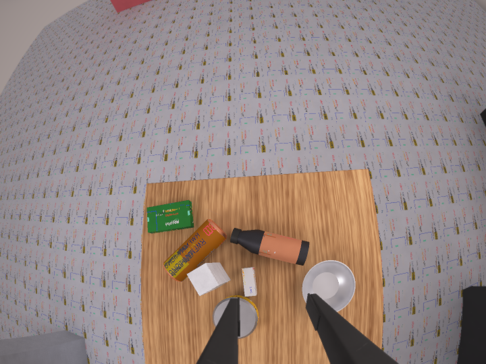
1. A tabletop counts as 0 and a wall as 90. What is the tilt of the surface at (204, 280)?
0°.
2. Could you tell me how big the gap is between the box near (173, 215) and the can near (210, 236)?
19 mm.
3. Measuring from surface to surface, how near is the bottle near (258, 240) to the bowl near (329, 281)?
14 mm.
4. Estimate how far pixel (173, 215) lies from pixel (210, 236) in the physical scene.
109 mm.
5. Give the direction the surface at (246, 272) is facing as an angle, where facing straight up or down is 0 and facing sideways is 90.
0°.
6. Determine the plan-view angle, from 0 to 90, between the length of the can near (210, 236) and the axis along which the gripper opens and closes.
44°.
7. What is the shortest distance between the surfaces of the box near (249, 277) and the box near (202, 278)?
28 mm.
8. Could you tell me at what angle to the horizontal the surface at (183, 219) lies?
0°.
